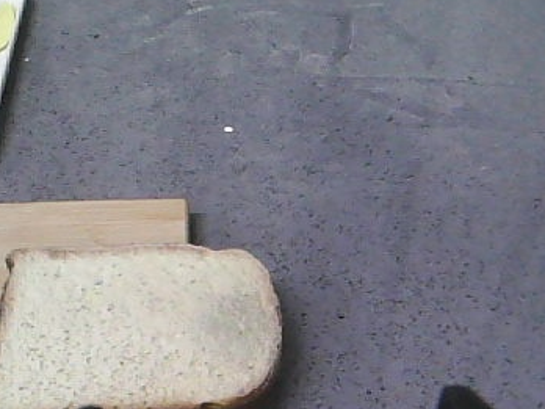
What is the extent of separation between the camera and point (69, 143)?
52.5 centimetres

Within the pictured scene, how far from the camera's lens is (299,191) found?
1.622ft

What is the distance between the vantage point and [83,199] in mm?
483

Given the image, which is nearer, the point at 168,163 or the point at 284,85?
the point at 168,163

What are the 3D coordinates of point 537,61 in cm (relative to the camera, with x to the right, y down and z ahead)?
(20.8, -11.1, 61.8)

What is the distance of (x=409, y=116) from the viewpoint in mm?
560

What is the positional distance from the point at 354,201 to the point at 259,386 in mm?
176

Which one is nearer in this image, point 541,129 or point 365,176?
point 365,176

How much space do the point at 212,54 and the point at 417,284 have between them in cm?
27.7

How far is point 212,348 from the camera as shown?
0.36 meters

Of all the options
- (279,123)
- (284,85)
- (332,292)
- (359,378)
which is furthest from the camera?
(284,85)

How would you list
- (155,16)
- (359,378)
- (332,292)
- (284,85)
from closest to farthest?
(359,378) < (332,292) < (284,85) < (155,16)

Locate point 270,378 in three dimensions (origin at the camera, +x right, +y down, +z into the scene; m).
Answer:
(-0.001, 0.080, 0.350)

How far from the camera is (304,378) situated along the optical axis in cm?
38.7

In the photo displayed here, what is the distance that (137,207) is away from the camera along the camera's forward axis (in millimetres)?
454

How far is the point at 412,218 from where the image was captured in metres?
0.48

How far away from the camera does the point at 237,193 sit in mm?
493

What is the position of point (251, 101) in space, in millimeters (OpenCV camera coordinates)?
(-16, -76, 571)

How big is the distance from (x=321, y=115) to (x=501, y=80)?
0.15 m

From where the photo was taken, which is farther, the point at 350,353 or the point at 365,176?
the point at 365,176

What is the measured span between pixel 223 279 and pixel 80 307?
7.2cm

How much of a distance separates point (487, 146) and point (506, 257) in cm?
10.8

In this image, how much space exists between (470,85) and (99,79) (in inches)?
11.04
